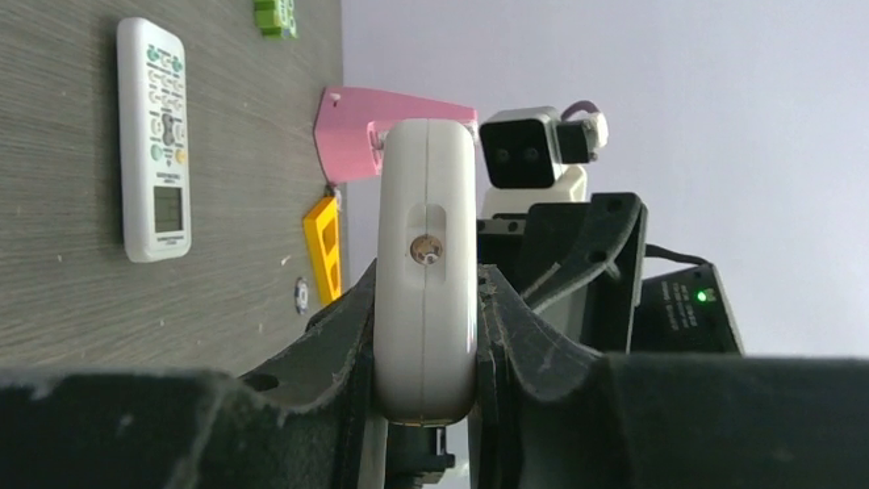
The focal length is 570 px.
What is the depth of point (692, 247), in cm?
87.1
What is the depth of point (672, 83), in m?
0.881
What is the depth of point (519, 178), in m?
0.321
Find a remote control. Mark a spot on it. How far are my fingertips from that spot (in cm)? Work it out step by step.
Where the fingertips would meet: pixel (434, 267), depth: about 14.9 cm
Remote control: pixel (150, 50), depth: about 30.7 cm
Ahead = object depth - fingertip depth = 30.7 - 14.9 = 15.8 cm
Right of the fingertips: about -15.8 cm
Down from the fingertips: about -9.8 cm
Straight-line distance = sqrt(ahead^2 + right^2 + down^2) = sqrt(15.8^2 + (-15.8)^2 + (-9.8)^2) = 24.4 cm
